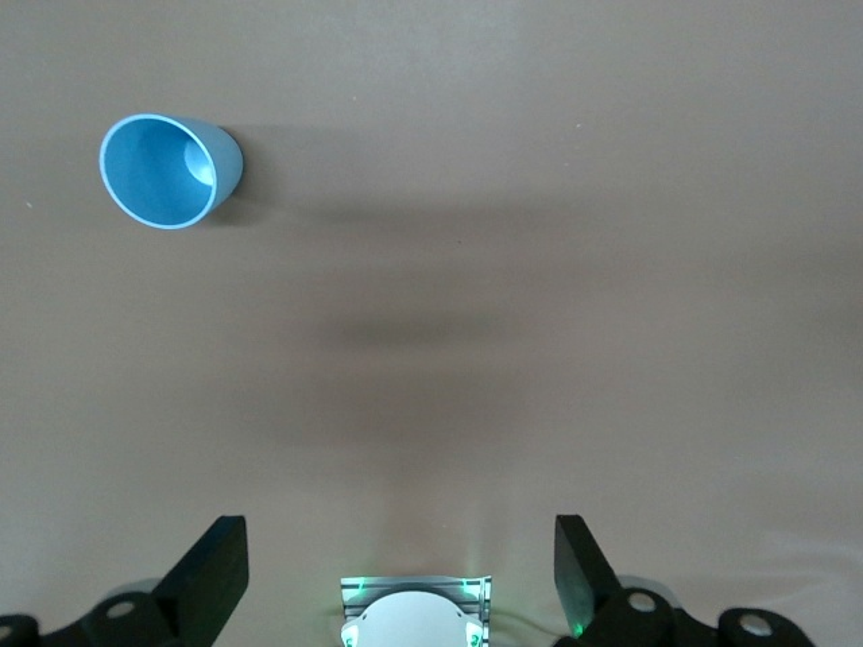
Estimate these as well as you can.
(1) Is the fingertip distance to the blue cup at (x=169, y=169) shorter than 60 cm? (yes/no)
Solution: yes
